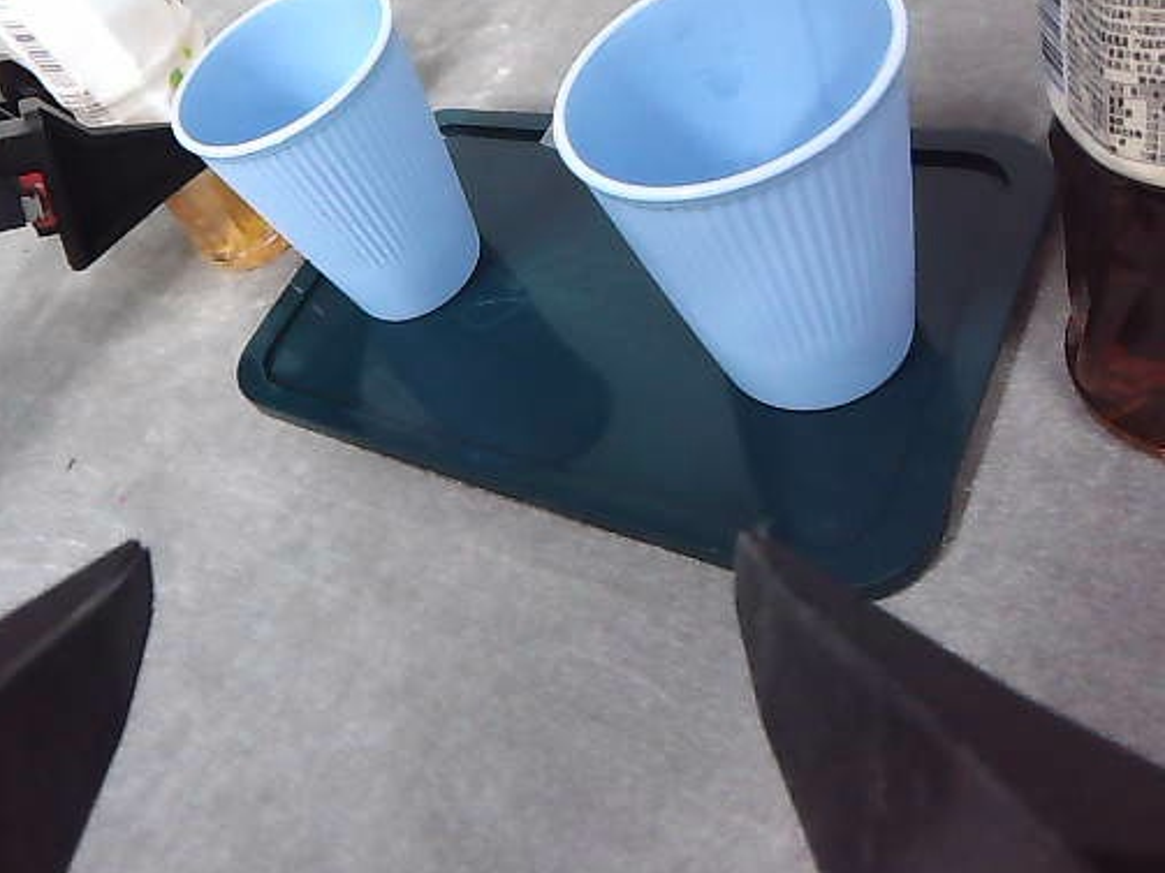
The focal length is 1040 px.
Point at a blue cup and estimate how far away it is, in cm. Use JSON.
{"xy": [730, 116], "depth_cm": 29.2}
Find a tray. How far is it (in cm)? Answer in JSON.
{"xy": [554, 387], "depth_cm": 34.9}
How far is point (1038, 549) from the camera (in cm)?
25.7
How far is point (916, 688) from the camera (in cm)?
8.5
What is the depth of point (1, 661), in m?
0.092
